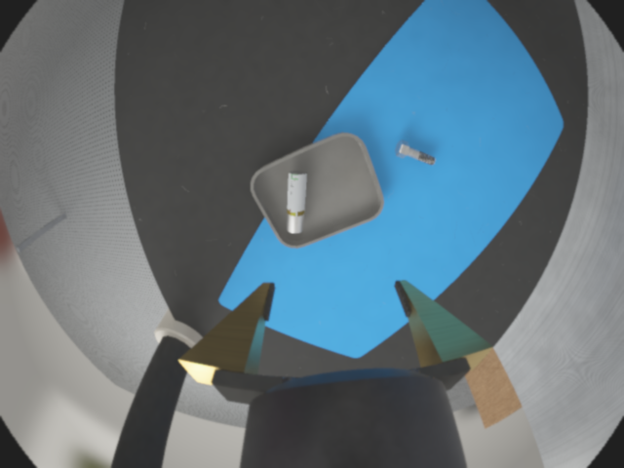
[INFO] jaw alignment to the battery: 1 inch left / 1 inch up
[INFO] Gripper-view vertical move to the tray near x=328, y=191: up
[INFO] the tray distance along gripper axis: 4 inches
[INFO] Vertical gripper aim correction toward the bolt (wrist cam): up
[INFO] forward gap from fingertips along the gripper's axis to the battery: 3 inches
